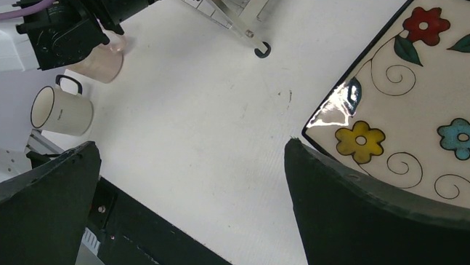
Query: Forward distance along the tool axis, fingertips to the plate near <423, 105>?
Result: Around 4.8 inches to go.
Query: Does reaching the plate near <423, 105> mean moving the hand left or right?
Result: Right!
